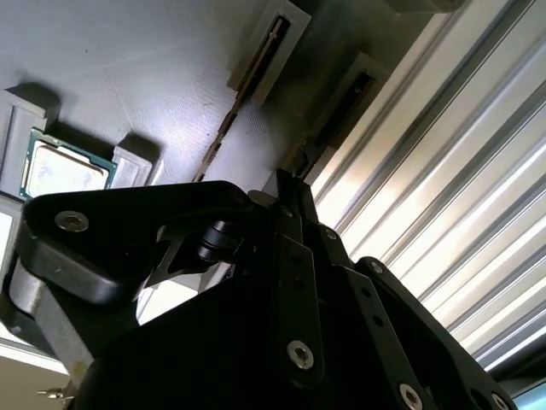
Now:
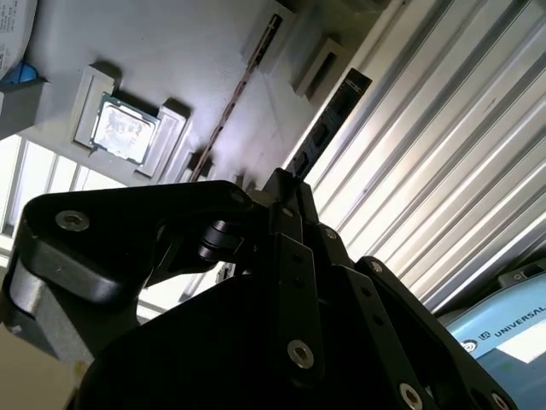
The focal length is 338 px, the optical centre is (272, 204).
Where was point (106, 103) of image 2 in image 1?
[37, 143]
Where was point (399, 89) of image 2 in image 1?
[452, 121]
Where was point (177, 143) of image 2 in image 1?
hidden
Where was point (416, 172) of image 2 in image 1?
[466, 227]
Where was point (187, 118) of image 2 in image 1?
[154, 162]
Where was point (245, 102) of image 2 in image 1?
[235, 139]
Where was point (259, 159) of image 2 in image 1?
hidden
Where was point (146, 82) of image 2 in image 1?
[95, 112]
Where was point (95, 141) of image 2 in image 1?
[28, 192]
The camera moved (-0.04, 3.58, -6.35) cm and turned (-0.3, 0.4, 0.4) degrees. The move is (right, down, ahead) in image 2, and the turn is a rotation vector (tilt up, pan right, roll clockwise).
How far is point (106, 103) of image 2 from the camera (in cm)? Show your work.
Match in image 1: (37, 143)
Lens distortion: small
With the camera's turn undone = (37, 143) rotated by (0.3, -0.4, -0.4) degrees = (33, 143)
Shift in x = 33 − 106 = -73 px
Pixels from centre = 33 − 272 = -239 px
Depth = (focal length × move right − pixels from centre × move ahead) / shift = (338 × (-0.04) − (-239) × (-6.35)) / (-73) = (-13.52 − 1517.65) / (-73) = -1531.17 / (-73) = 21.0 cm
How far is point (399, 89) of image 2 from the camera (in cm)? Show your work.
Match in image 1: (452, 121)
Lens distortion: small
With the camera's turn undone = (452, 121) rotated by (0.3, -0.4, -0.4) degrees = (449, 118)
Shift in x = 449 − 399 = 50 px
Pixels from centre = 449 − 272 = 177 px
Depth = (focal length × move right − pixels from centre × move ahead) / shift = (338 × (-0.04) − 177 × (-6.35)) / 50 = (-13.52 − (-1123.95)) / 50 = 1110.43 / 50 = 22.2 cm
